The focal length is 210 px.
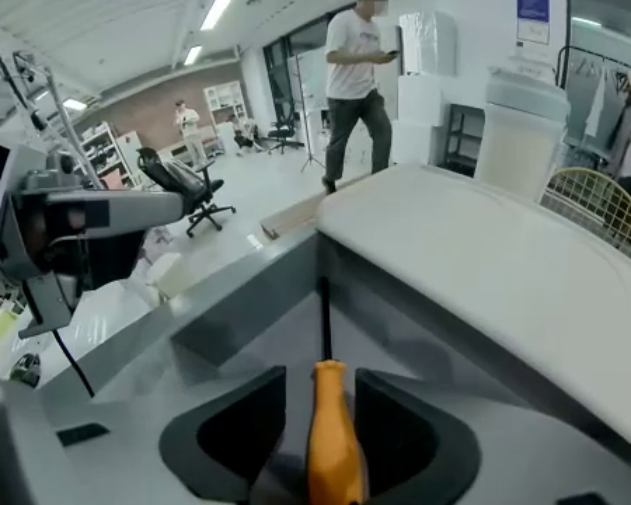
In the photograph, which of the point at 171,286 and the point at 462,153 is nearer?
the point at 171,286

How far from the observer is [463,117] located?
1859 mm

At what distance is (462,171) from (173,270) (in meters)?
2.98

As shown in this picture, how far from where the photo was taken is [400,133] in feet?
7.20

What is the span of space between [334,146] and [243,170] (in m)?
2.86

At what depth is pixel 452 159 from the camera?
2.00 metres

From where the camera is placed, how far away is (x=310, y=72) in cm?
356.0

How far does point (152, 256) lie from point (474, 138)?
331.2 cm

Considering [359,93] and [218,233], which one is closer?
[359,93]

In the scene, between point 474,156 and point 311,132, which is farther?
point 311,132

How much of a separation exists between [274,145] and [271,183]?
253.8 centimetres

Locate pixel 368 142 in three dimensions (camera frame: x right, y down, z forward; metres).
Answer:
(0.709, -1.522, 2.730)

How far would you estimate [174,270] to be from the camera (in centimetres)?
137.1

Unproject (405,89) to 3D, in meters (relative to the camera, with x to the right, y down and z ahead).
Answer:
(0.919, -1.722, 1.839)

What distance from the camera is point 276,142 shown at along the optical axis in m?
5.13

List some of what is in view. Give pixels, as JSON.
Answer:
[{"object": "screwdriver", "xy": [334, 455]}]

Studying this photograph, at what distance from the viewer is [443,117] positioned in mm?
1784

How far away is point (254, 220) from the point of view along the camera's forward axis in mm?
2458
